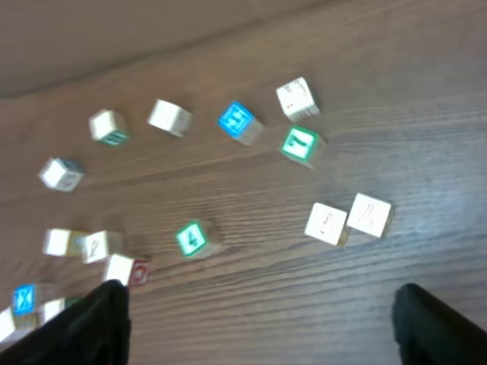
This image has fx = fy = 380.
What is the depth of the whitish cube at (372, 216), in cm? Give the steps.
True size ≈ 3.1 cm
Endpoints: (351, 209), (387, 221)
Size in the image = √((387 - 351)² + (221 - 209)²) = 38 px
Depth = focal length × true size / size in the image = 380 × 3.1 / 38 = 31.0 cm
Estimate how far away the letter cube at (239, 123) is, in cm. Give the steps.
True size ≈ 4.2 cm
Endpoints: (226, 110), (255, 139)
Size in the image = √((255 - 226)² + (139 - 110)²) = 41 px
Depth = focal length × true size / size in the image = 380 × 4.2 / 41 = 38.9 cm
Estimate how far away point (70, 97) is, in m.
0.539
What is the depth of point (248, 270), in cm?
37.7
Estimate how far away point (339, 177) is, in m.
0.363
